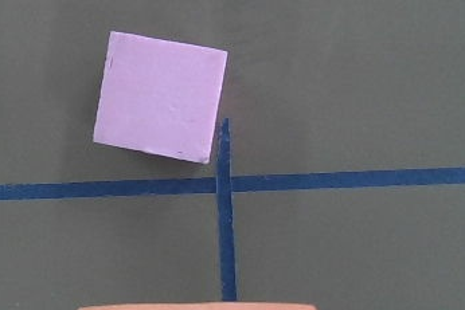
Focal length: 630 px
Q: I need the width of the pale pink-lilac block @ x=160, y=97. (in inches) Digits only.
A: 2.4
